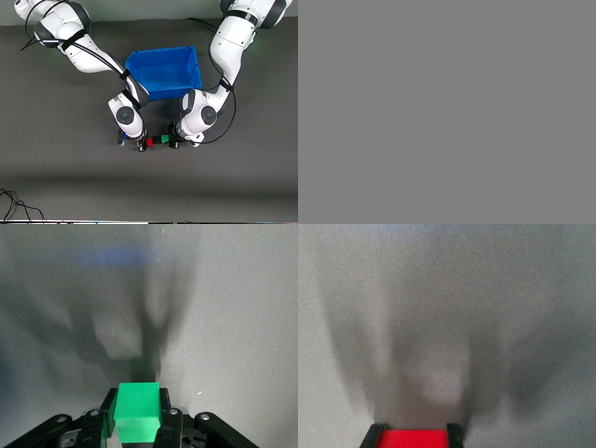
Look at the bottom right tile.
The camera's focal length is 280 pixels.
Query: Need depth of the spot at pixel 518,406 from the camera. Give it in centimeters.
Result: roughly 14.3 centimeters
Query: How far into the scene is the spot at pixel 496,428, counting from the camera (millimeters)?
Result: roughly 147 millimeters
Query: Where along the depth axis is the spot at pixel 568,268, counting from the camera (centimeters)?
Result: roughly 12.7 centimeters
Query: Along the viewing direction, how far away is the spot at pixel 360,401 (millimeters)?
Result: roughly 144 millimeters
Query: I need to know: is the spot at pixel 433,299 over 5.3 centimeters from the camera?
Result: yes
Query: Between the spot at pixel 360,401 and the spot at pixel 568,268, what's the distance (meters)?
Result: roughly 0.120 meters
